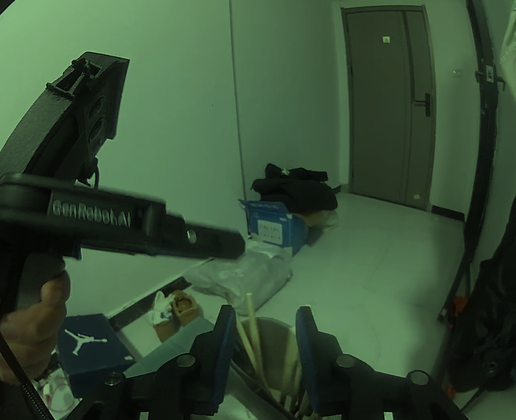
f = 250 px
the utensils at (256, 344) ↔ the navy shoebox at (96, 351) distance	744 mm
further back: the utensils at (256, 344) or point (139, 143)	point (139, 143)
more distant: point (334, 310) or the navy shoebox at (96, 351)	point (334, 310)
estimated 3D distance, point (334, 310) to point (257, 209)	681 mm
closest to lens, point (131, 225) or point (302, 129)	point (131, 225)
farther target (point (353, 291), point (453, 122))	point (453, 122)
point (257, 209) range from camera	1371 mm
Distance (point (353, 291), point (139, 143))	1140 mm
